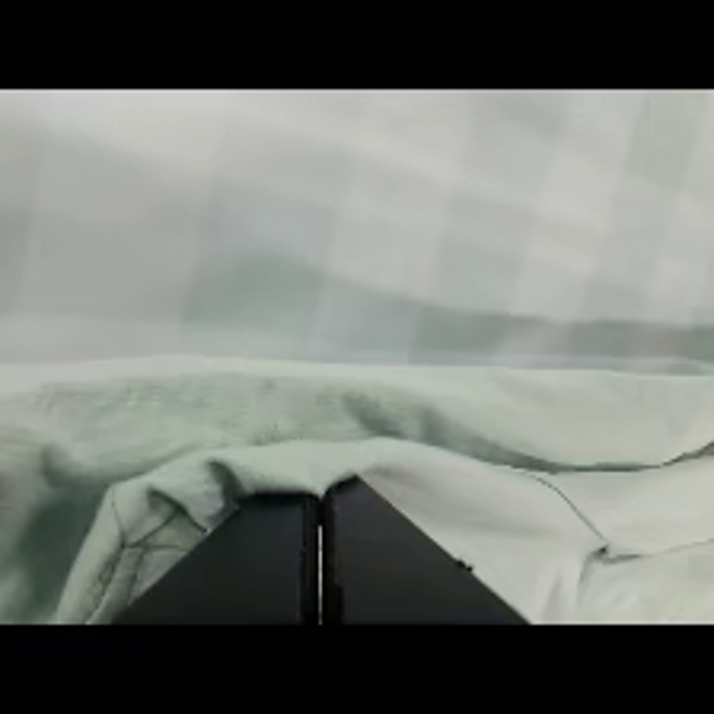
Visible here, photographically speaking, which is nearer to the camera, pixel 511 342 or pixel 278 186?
pixel 278 186

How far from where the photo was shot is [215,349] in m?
0.20

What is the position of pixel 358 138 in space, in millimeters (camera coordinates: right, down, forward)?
(7, -64, 211)

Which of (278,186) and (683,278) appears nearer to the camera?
(278,186)

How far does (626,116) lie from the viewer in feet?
0.89

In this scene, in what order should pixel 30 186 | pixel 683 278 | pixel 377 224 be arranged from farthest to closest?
pixel 683 278 > pixel 377 224 > pixel 30 186

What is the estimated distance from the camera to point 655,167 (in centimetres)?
28.9

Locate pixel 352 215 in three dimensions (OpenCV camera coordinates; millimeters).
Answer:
(6, -44, 217)

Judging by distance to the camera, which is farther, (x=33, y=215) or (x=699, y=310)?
(x=699, y=310)

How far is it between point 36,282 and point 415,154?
11.3 centimetres

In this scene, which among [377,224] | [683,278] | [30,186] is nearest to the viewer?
[30,186]

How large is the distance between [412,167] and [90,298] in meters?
0.10

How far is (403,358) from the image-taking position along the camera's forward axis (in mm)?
243

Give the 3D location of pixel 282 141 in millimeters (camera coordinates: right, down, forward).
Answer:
(-13, -59, 198)

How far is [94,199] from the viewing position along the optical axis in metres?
0.17

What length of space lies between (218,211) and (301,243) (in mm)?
27

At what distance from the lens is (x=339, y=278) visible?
22.1cm

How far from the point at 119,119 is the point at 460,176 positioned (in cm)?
10.8

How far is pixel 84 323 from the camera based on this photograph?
0.594 ft

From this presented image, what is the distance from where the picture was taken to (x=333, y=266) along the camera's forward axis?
0.22m

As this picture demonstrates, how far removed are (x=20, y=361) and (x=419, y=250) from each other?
0.12 m

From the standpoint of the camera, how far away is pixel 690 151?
299 mm

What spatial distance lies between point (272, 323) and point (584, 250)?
132 mm
